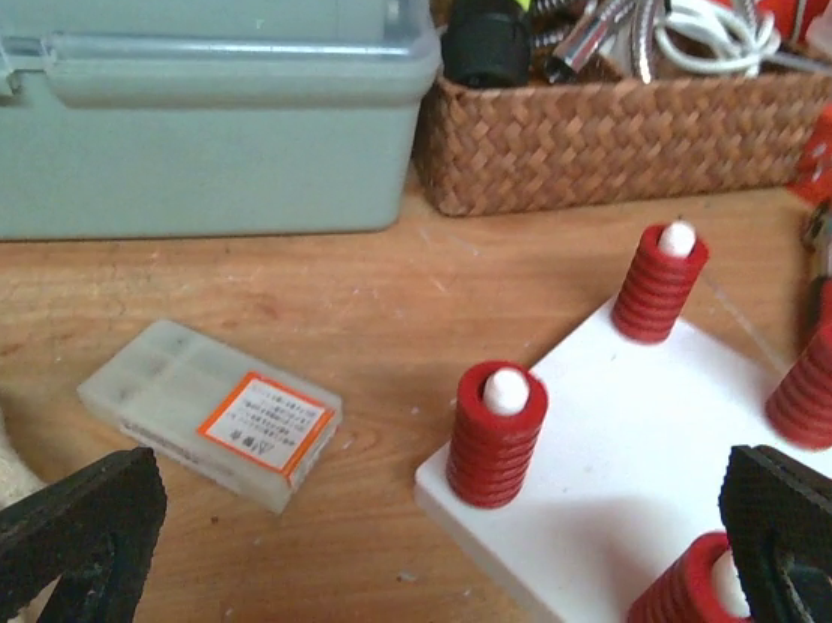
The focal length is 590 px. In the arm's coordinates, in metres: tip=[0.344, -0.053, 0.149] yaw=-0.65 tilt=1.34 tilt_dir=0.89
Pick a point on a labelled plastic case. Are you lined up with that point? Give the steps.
Labelled plastic case: pixel (214, 416)
Where the gripper would land, going straight down: below the image
Error right in the image ≈ -0.082 m
Error up in the image ≈ 0.090 m
Image right, in the arm's axes = (cos(yaw), sin(yaw)) = (cos(-0.65), sin(-0.65)) = (0.796, -0.605)
Image up, in the arm's axes = (-sin(yaw), cos(yaw)) = (0.605, 0.796)
Move = error right × image right + error up × image up = -0.082 × (0.796, -0.605) + 0.090 × (0.605, 0.796) = (-0.011, 0.121) m
New position = tip + move = (0.344, -0.053) + (-0.011, 0.121) = (0.333, 0.068) m
Length of the move = √((-0.011)² + 0.121²) = 0.121 m
Lined up (within 0.02 m)? 0.121 ≥ 0.02, so no
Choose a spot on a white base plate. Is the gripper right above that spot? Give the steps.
White base plate: pixel (620, 421)
Where the gripper would land, going straight down: below the image
Error right in the image ≈ 0.085 m
Error up in the image ≈ 0.100 m
Image right, in the arm's axes = (cos(yaw), sin(yaw)) = (cos(-0.65), sin(-0.65)) = (0.796, -0.605)
Image up, in the arm's axes = (-sin(yaw), cos(yaw)) = (0.605, 0.796)
Move = error right × image right + error up × image up = 0.085 × (0.796, -0.605) + 0.100 × (0.605, 0.796) = (0.128, 0.028) m
New position = tip + move = (0.344, -0.053) + (0.128, 0.028) = (0.472, -0.025) m
Length of the move = √(0.128² + 0.028²) = 0.131 m
Lined up (within 0.02 m)? 0.131 ≥ 0.02, so no
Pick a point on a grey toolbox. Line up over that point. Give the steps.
Grey toolbox: pixel (171, 68)
Where the gripper would land, going straight down: below the image
Error right in the image ≈ -0.114 m
Error up in the image ≈ 0.192 m
Image right, in the arm's axes = (cos(yaw), sin(yaw)) = (cos(-0.65), sin(-0.65)) = (0.796, -0.605)
Image up, in the arm's axes = (-sin(yaw), cos(yaw)) = (0.605, 0.796)
Move = error right × image right + error up × image up = -0.114 × (0.796, -0.605) + 0.192 × (0.605, 0.796) = (0.025, 0.222) m
New position = tip + move = (0.344, -0.053) + (0.025, 0.222) = (0.369, 0.169) m
Length of the move = √(0.025² + 0.222²) = 0.223 m
Lined up before moving (within 0.02 m)? 0.223 ≥ 0.02, so no
